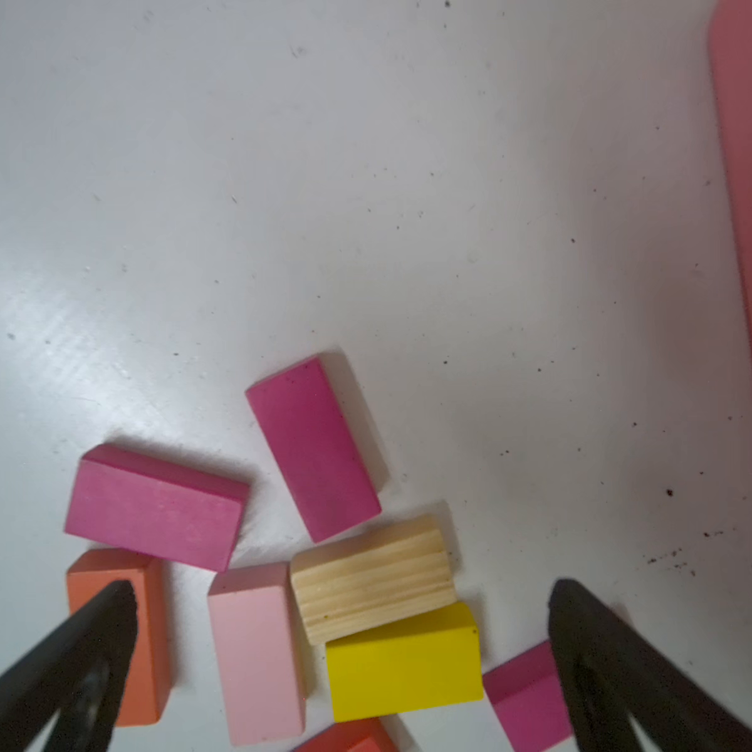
From the wrist cam's point of view, where is the yellow block at (403,662) relative to the gripper's aim, horizontally and vertically? In cm, please. Positive means right and down. [+2.7, +8.4]
Tell me whether the jaws would still fall short of the striped wood block at (370,579) once pushed 3.3 cm along their axis. Write 1 for yes and 0 for no. 1
For the striped wood block at (370,579), what's the left/right correction for the gripper? In cm, please. Positive means right. +1.4
Say the depth of the yellow block at (403,662). In cm, please. 16.8
